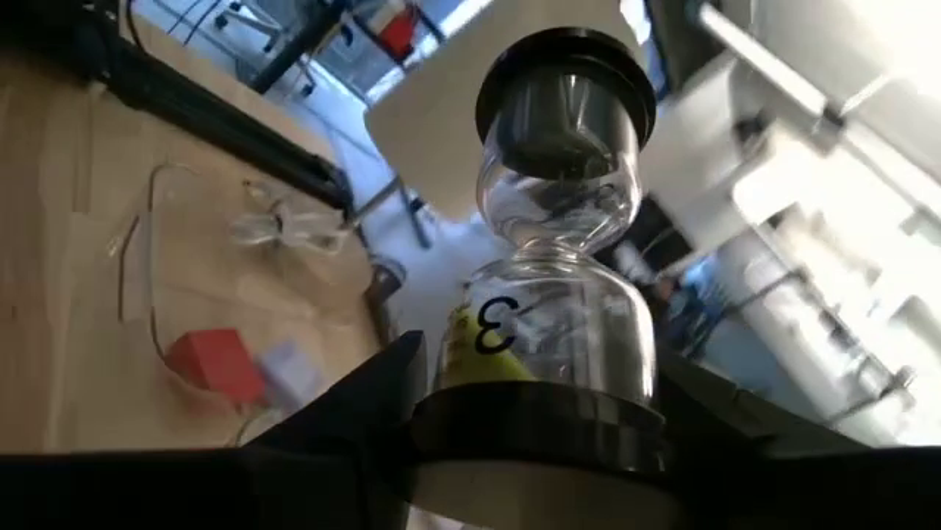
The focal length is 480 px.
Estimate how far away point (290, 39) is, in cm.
256.9
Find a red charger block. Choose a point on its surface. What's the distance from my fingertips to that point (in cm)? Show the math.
Where the fingertips would meet: at (525, 345), depth ≈ 10.9 cm
Red charger block: at (208, 355), depth ≈ 33.4 cm
Ahead = object depth - fingertip depth = 33.4 - 10.9 = 22.5 cm
Right of the fingertips ≈ -20.3 cm
Down from the fingertips ≈ 4.6 cm
Straight-line distance = sqrt(ahead^2 + right^2 + down^2) = sqrt(22.5^2 + (-20.3)^2 + 4.6^2) = 30.7 cm
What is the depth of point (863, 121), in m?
2.986
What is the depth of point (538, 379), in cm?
6.7
